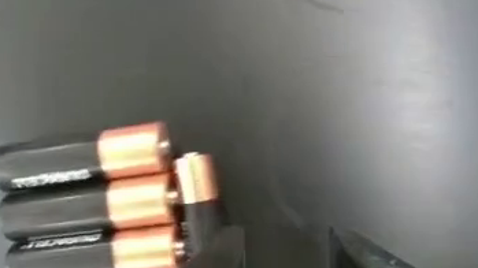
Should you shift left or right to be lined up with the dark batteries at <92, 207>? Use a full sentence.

Horizontally, the dark batteries at <92, 207> is offset from the gripper to the left.

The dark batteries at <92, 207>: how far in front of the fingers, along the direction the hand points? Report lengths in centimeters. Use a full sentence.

Looking down the gripper's axis, the fingertips are behind the dark batteries at <92, 207> by 1.2 centimeters.

